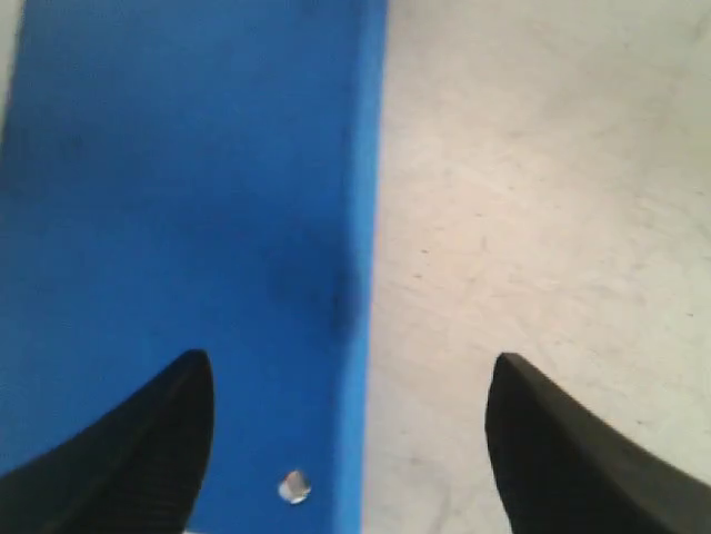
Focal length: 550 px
Q1. Can you tell if the binder seen at 178,167 is more than 12 in away from the camera? Return JSON.
A1. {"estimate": false}

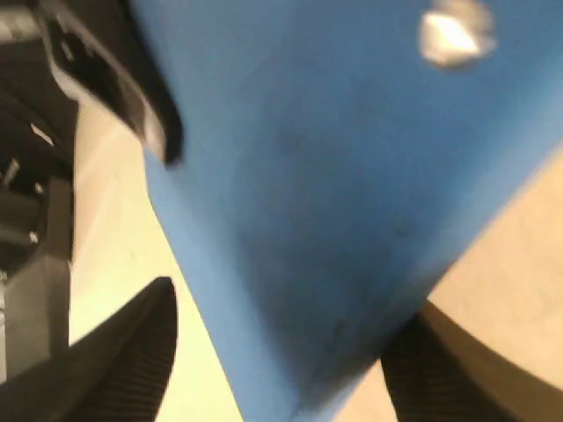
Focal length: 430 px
Q2. Can you tell if the point at 471,359 is more than 1 in away from the camera? Return JSON.
A2. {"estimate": true}

